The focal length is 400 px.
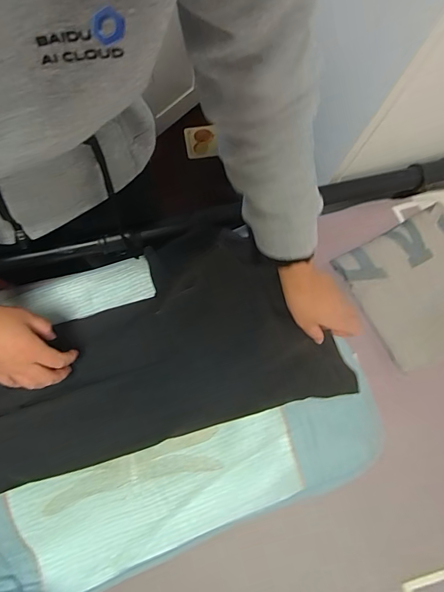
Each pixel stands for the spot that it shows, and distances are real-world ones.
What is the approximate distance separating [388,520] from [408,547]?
41 millimetres

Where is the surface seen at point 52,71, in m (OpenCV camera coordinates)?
(-0.093, -0.124, 0.201)

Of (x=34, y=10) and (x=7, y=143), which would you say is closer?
(x=34, y=10)

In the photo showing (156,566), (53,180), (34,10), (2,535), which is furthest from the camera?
(156,566)

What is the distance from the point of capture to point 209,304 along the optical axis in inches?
23.66

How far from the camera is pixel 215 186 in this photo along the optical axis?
1533 millimetres

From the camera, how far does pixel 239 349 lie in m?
0.608

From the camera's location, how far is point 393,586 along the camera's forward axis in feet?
2.144

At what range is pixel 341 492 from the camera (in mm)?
680

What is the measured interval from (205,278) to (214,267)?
0.022 m

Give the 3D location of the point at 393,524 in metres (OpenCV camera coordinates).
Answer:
(0.250, 0.336, 0.665)

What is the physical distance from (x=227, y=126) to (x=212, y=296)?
288 millimetres

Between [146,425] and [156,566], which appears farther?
[156,566]

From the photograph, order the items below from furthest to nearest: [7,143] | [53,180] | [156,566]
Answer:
[156,566]
[53,180]
[7,143]

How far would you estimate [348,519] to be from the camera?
668 mm

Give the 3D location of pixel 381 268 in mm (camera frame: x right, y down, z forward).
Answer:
(274, -53, 738)

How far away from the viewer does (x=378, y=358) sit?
718mm

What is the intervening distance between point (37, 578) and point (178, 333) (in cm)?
40.3

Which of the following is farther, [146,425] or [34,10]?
[146,425]

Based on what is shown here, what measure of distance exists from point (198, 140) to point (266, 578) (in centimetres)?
137.2

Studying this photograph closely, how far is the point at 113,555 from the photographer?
0.616 metres

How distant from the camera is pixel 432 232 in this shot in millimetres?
767

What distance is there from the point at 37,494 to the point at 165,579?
24.8 centimetres
